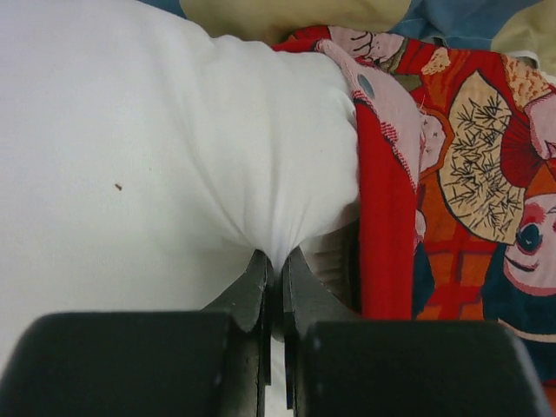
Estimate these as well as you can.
Does the pillow at column 174, row 148 sit beyond the 20 centimeters mark from the camera?
A) Yes
B) No
Answer: B
Which of the two, the spot at column 273, row 194 or the spot at column 413, row 48, is further from the camera?
A) the spot at column 273, row 194
B) the spot at column 413, row 48
Answer: B
How far from the camera would you say the spot at column 288, row 305 is?
A) 9 centimeters
B) 34 centimeters
C) 17 centimeters
D) 4 centimeters
Answer: A
Please estimate how far the pillow at column 174, row 148 lies from the spot at column 432, row 33.
A) 30 centimeters
B) 174 centimeters
C) 54 centimeters
D) 97 centimeters
Answer: A
